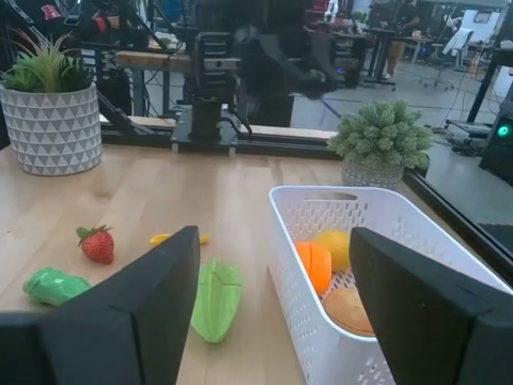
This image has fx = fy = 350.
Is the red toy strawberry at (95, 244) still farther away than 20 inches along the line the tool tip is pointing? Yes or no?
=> No
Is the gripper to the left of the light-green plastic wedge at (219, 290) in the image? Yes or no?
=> No
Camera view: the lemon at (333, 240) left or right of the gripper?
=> Right
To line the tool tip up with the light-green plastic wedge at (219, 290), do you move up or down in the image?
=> Down
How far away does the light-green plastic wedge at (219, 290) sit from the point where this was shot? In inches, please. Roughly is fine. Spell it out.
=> Twelve inches
